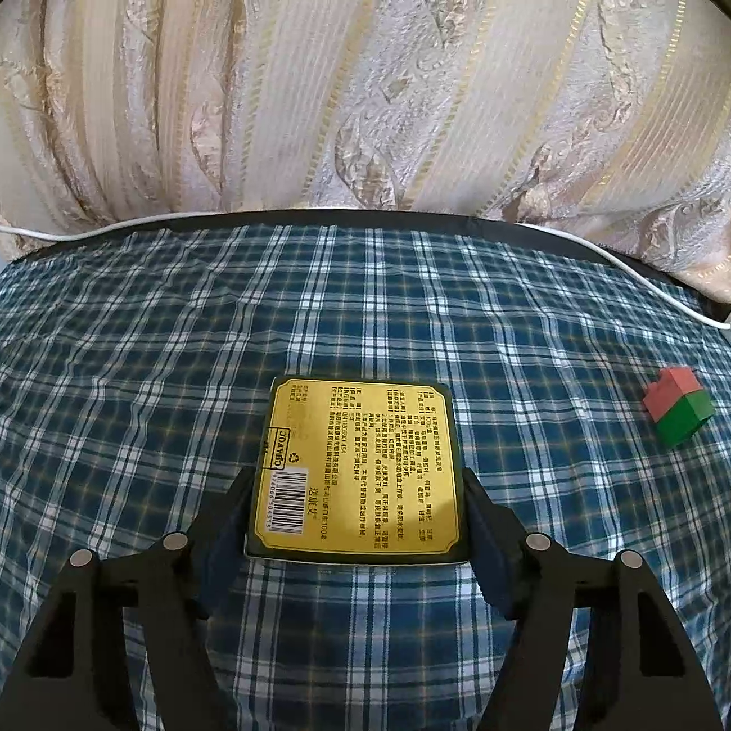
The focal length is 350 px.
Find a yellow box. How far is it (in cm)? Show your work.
Position in the image: (359, 470)
Opposite edges: (257, 466), (462, 478)
Apparent size = √((462 − 257)² + (478 − 466)²) = 205 px
True size ≈ 6.4 cm
Depth = focal length × true size ÷ apparent size = 350 × 6.4 ÷ 205 = 10.9 cm
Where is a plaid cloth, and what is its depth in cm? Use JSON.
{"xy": [130, 394], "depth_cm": 15.6}
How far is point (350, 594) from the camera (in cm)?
10.7
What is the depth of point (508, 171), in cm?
24.7
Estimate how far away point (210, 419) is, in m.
0.150
